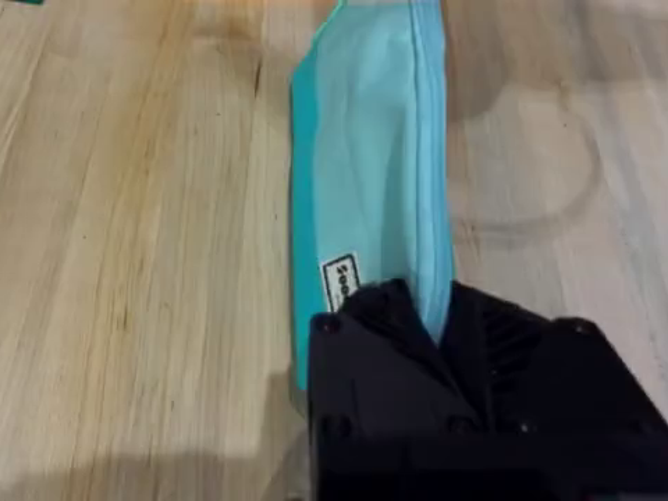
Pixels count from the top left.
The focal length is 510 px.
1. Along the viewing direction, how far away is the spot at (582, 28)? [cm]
40 cm
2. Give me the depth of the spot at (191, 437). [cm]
23 cm
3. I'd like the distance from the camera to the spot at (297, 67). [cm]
34 cm
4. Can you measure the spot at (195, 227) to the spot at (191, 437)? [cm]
11 cm
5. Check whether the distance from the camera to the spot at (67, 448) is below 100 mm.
nope
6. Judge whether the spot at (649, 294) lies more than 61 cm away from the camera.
nope
